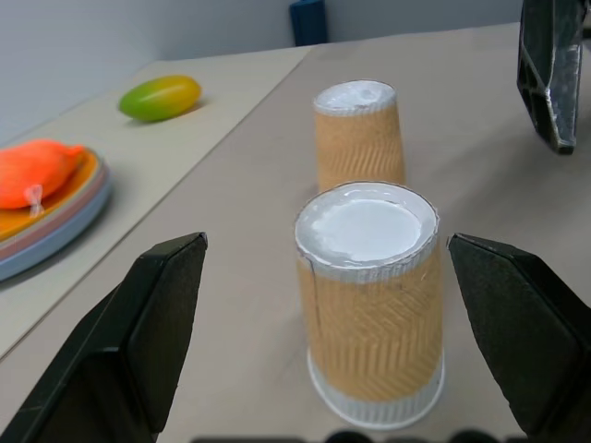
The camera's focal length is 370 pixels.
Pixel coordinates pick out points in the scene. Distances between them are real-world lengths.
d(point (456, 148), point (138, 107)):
39.5 cm.
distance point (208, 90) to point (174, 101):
9.6 cm.
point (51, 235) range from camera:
26.7 cm.
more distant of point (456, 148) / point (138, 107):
Point (138, 107).
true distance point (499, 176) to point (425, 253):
18.3 cm.
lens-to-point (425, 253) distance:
12.0 cm.
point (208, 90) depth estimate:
56.9 cm.
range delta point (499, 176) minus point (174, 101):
-22.5 cm.
